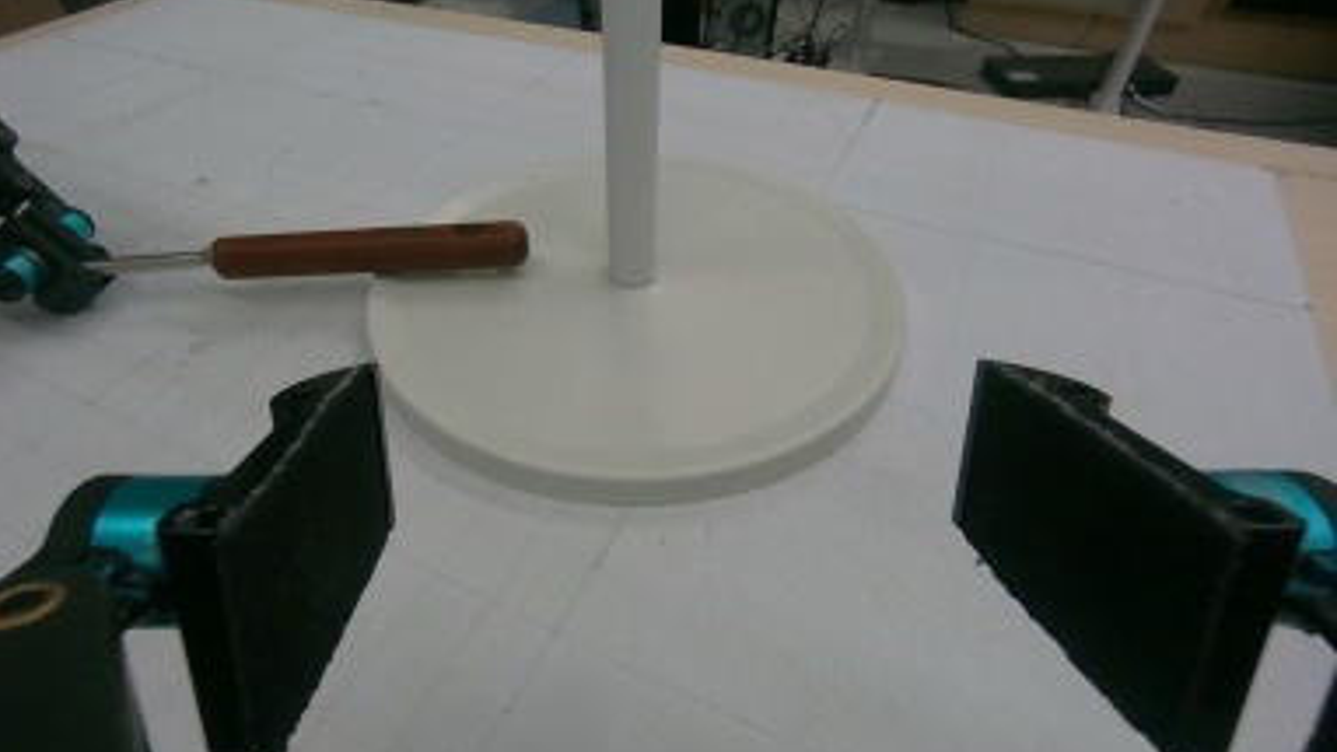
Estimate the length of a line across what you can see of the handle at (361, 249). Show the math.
True size ~ 12.3 cm
Endpoints: (211, 256), (526, 243)
Size in the image = sqrt((526 - 211)**2 + (256 - 243)**2) = 315 px
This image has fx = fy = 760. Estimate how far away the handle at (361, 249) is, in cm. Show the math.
Depth = focal length * true size / size in the image = 760 * 12.3 / 315 = 29.7 cm
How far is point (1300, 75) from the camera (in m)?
1.94
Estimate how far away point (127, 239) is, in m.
0.36
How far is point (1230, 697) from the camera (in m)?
0.07
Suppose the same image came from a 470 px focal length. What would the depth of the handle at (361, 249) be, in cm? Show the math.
Depth = focal length * true size / size in the image = 470 * 12.3 / 315 = 18.4 cm
